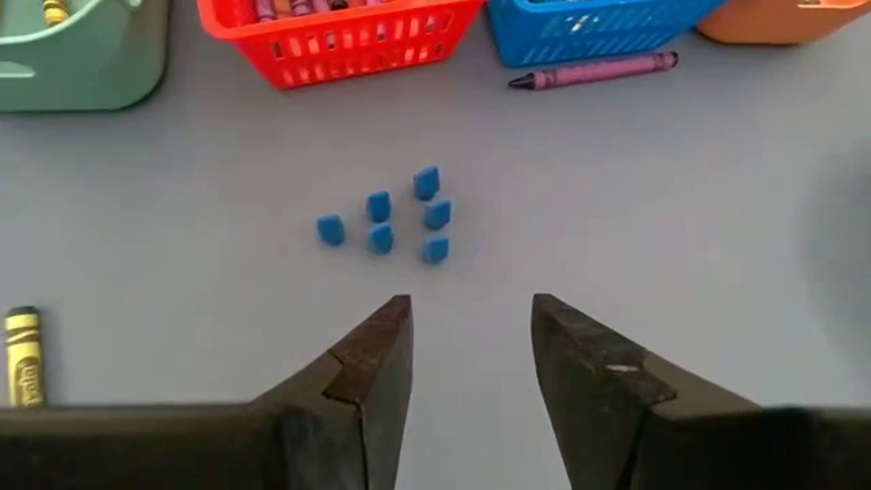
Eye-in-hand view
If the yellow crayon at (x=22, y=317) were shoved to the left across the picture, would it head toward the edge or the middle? the edge
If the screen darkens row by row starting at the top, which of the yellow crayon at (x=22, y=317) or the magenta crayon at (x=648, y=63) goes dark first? the magenta crayon
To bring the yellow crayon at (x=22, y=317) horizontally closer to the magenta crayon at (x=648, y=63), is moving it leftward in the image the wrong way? yes
